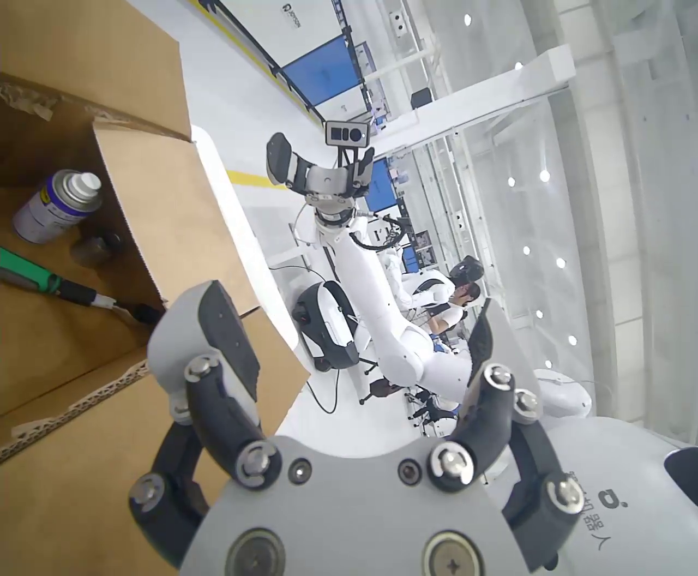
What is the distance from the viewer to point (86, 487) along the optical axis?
133 millimetres

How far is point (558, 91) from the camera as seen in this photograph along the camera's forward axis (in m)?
4.210

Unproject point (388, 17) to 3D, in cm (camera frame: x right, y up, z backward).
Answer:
(60.8, 515.7, -462.3)

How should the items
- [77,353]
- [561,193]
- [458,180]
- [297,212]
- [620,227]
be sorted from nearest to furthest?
[77,353] → [297,212] → [620,227] → [561,193] → [458,180]

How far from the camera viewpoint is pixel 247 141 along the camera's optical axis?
226.7 centimetres

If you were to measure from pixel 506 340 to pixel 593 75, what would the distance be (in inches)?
244.55

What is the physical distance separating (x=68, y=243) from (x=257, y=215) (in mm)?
1877

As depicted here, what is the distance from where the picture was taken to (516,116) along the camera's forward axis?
533.5 cm

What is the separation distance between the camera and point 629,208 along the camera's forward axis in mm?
4178

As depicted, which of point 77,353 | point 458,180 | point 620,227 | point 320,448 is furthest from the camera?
point 458,180

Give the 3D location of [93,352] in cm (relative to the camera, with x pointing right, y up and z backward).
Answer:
(-30.7, -7.4, -28.6)

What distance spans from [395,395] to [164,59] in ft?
15.815

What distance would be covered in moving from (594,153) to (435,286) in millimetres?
4642

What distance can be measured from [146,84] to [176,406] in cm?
35.1

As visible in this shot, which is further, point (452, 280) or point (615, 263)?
point (615, 263)

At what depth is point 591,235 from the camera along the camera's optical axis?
472.5 centimetres

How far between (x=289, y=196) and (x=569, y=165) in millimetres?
5257

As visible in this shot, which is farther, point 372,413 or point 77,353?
point 372,413

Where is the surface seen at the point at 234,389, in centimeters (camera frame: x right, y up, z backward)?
(-3.9, -3.3, -8.3)

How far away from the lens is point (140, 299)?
0.328m

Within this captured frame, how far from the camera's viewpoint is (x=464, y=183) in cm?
619.6

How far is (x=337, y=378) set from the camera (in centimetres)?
249.2

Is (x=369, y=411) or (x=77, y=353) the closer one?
(x=77, y=353)
